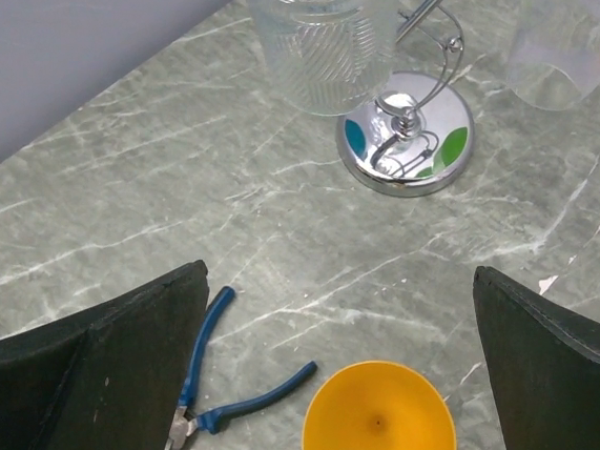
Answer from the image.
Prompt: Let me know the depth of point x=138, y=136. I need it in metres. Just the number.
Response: 0.535

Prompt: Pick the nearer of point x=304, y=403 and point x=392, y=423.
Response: point x=392, y=423

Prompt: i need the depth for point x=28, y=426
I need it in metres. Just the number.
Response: 0.076

